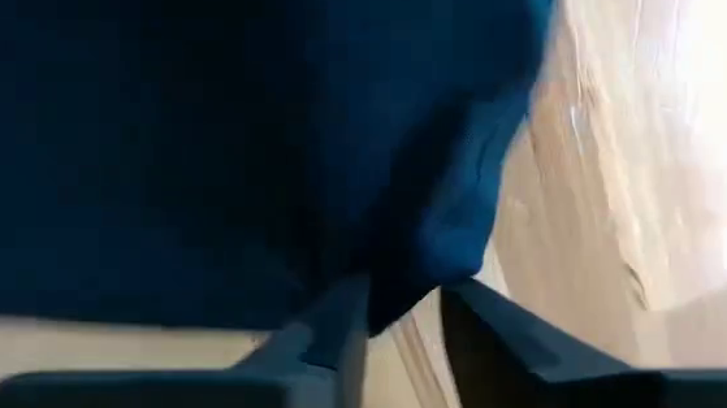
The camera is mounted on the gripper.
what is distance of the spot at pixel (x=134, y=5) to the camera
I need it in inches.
4.5 inches

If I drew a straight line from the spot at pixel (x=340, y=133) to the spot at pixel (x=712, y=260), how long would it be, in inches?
6.0 inches

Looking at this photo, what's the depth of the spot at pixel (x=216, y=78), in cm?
12.1 centimetres

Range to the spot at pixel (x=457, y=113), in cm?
13.3 centimetres

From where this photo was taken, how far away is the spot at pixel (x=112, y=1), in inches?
4.4 inches

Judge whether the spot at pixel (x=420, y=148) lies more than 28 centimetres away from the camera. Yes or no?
No

